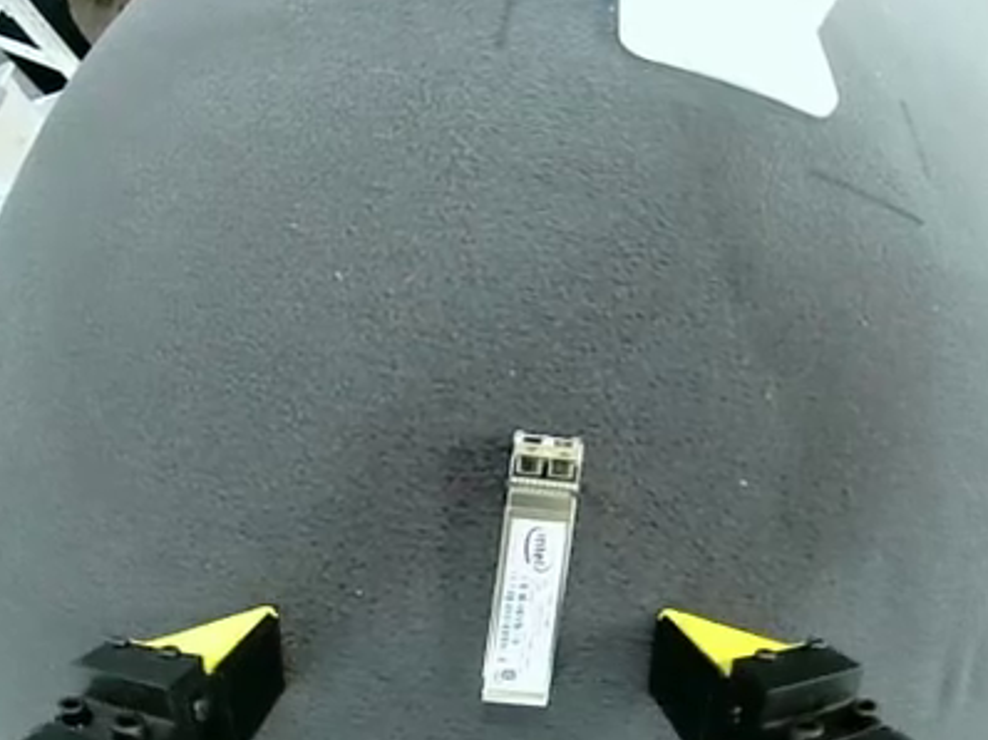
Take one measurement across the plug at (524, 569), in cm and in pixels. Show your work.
True span ≈ 1.4 cm
Opposite edges: (497, 566), (566, 575)
Apparent span = √((566 - 497)² + (575 - 566)²) = 70 px
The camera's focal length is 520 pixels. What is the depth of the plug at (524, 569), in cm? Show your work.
Depth = focal length × true span / apparent span = 520 × 1.4 / 70 = 10.4 cm
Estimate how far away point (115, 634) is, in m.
0.106
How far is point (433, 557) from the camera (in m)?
0.109
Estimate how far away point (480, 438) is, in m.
0.112
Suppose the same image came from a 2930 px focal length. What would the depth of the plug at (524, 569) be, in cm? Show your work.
Depth = focal length × true span / apparent span = 2930 × 1.4 / 70 = 58.6 cm
